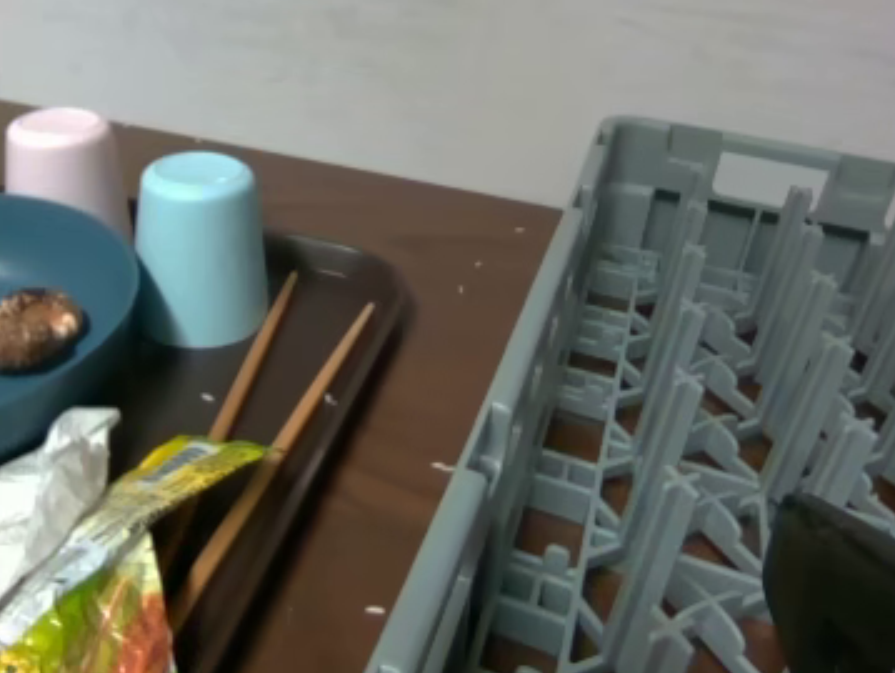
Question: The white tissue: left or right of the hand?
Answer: left

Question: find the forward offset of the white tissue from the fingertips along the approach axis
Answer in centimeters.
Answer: 13.6

